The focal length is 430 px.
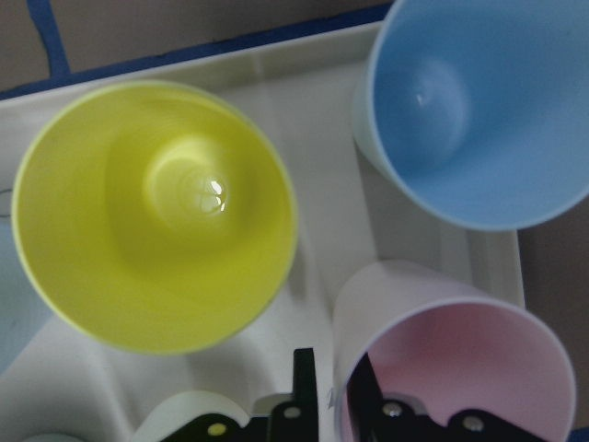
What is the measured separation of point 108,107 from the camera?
12.1 cm

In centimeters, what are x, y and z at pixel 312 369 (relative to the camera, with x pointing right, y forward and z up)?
(0.5, 14.1, -4.8)

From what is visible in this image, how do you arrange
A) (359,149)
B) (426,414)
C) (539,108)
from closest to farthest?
(426,414)
(539,108)
(359,149)

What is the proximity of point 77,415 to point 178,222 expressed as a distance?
4.38 inches

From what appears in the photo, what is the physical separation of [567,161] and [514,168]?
1.9cm

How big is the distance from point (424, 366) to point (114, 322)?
0.15m

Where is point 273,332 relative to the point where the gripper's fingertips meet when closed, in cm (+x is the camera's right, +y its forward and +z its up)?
(-2.4, 5.1, 0.3)

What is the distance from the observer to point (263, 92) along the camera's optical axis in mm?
189

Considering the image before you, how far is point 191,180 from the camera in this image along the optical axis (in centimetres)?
19.1

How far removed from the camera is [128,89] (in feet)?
0.37

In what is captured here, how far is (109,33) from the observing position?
0.18 metres

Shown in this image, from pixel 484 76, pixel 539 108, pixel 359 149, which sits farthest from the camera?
pixel 359 149

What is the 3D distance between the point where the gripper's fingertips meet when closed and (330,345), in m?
0.06

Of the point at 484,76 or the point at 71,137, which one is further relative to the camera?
the point at 484,76

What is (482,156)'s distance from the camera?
0.17m

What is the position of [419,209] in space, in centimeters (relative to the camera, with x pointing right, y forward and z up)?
(5.8, 20.3, 0.6)

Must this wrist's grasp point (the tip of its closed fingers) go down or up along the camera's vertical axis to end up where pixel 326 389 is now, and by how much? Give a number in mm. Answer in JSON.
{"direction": "down", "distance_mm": 28}

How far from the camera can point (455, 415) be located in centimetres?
11.1

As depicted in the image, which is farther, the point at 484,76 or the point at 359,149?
the point at 359,149

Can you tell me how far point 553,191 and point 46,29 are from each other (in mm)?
206

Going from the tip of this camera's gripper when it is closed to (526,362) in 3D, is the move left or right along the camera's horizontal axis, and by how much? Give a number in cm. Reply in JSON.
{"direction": "right", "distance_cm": 6.9}

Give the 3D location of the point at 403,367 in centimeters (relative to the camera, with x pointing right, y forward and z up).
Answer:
(5.3, 21.3, -7.2)

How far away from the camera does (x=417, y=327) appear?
215 millimetres

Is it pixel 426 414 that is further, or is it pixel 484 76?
pixel 484 76

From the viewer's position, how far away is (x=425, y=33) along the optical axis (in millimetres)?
163

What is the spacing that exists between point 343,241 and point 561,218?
0.365 feet

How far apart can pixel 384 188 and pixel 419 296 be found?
0.07m
